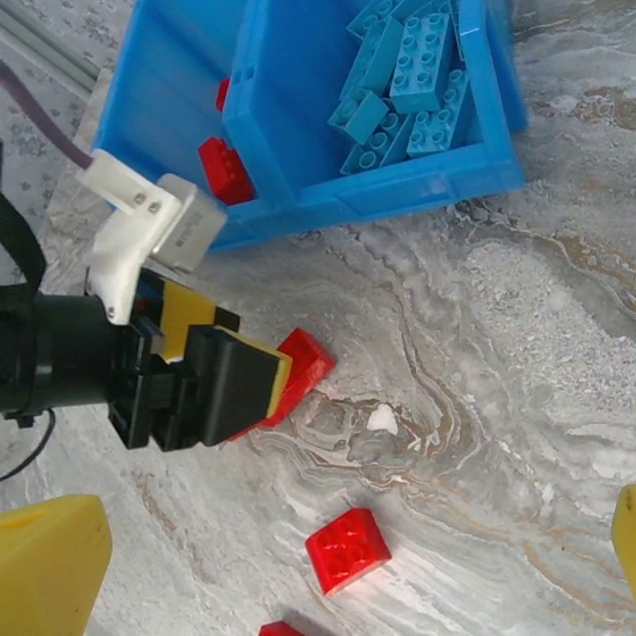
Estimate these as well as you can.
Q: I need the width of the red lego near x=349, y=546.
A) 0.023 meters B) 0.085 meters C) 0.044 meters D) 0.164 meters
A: C) 0.044 meters
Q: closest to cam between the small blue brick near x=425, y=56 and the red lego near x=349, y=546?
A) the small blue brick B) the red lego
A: B) the red lego
